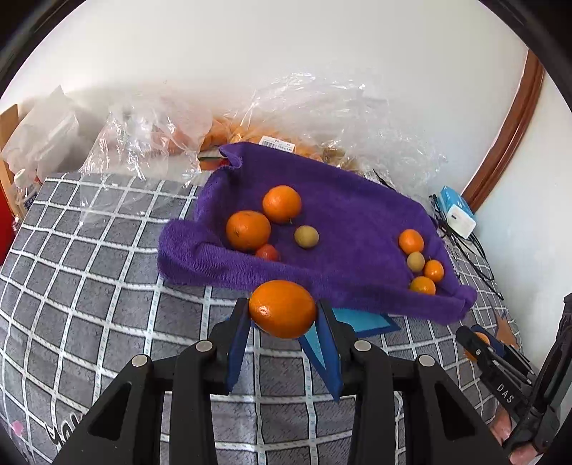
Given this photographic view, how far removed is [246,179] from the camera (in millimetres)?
274

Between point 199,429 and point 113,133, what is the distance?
1.087 ft

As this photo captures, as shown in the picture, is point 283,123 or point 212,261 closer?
point 212,261

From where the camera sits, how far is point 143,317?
0.461 feet

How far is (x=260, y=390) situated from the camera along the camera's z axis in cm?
13.6

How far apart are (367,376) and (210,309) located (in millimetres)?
139

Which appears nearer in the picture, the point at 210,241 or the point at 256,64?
the point at 210,241

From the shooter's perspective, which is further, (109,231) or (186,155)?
(186,155)

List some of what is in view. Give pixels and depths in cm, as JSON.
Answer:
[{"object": "purple terry towel", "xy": [357, 215], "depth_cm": 30.3}]

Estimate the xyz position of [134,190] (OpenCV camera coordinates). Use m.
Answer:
(-0.175, -0.068, 0.212)

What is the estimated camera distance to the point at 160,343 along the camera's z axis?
0.133 meters

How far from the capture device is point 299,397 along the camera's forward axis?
0.140 m

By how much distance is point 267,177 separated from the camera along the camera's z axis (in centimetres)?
29.3

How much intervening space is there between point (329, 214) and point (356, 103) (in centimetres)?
25.2

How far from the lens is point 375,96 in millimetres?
341

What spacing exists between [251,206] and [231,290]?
10.9 centimetres

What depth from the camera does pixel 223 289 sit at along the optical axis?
0.596 feet

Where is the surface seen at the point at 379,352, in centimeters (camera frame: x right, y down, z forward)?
(3.6, 3.9, 7.0)
